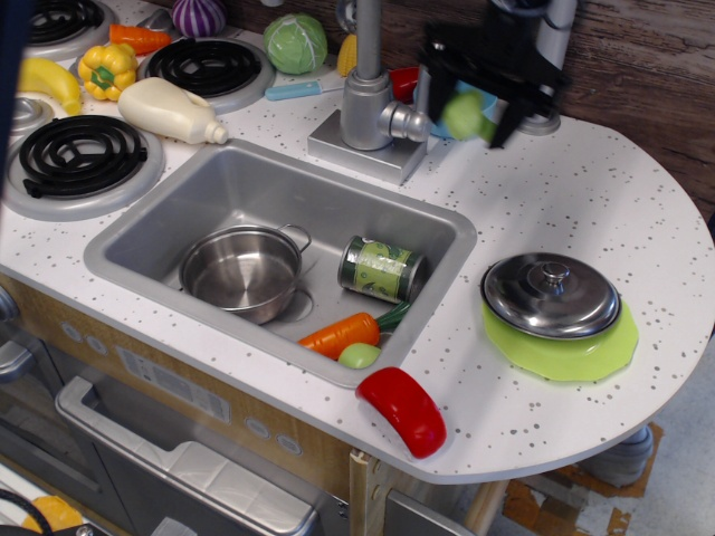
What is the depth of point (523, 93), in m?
0.44
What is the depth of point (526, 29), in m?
0.40
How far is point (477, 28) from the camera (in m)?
0.45
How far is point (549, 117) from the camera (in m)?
0.45
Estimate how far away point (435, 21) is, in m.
0.45
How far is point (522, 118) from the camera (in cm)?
44.7
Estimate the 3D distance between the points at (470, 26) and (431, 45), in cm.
2.8
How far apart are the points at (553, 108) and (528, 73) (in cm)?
3.0
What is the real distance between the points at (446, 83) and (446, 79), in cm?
0.3
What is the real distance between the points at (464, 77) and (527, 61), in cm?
4.3
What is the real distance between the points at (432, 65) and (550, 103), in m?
0.08
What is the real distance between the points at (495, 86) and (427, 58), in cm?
5.0
